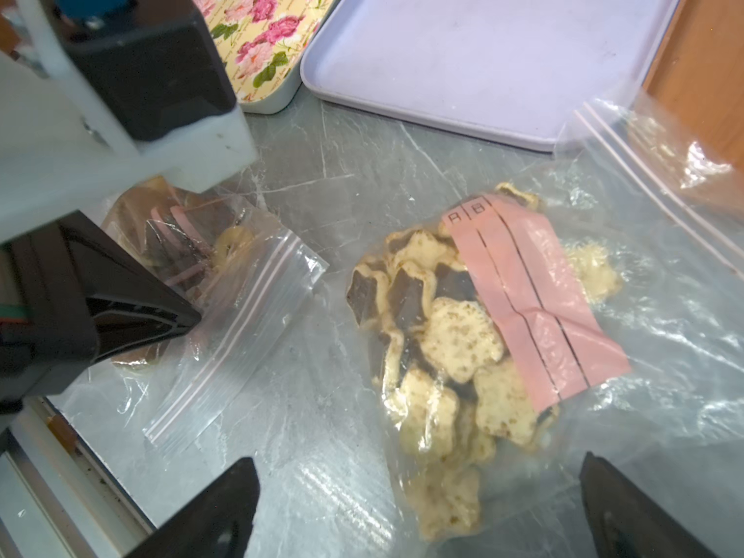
Operator: How far across, left or right, is the flower-cookie bag at (464, 336) from the jaws?
Robot: About 0.6 in right.
Operator: find the forward offset of the flower-cookie bag at (464, 336) from the fingertips along the gripper's pointing direction
Robot: Approximately 1.7 in.
Operator: Robot, how far up or down in your own frame do you need to shift to line up with the flower-cookie bag at (464, 336)?
Robot: Around 0.6 in up, I think.
